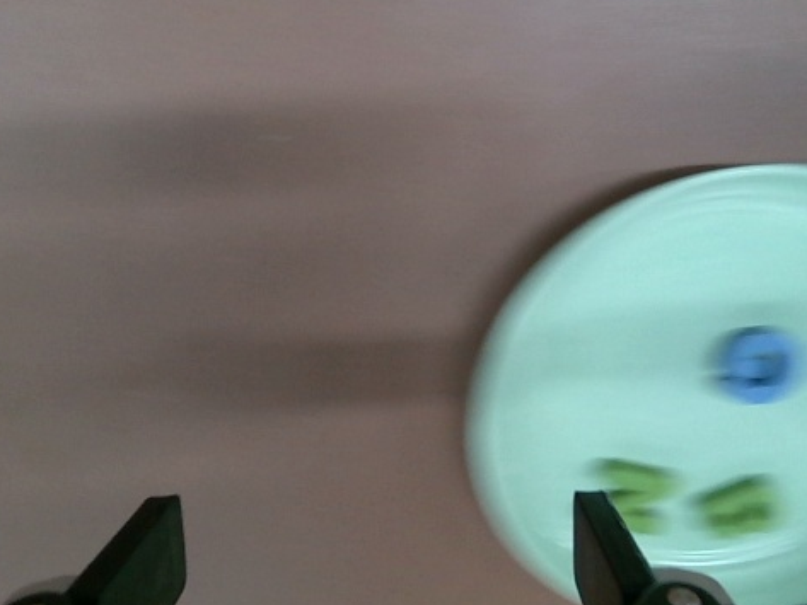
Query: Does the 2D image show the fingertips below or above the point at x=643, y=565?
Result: Above
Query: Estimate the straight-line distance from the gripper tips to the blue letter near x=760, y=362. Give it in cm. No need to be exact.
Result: Approx. 18 cm
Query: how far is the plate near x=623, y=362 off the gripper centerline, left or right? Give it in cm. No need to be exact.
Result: 9 cm right
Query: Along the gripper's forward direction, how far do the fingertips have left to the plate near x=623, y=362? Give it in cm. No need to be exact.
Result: Approx. 10 cm
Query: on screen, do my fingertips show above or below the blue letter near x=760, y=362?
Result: Below
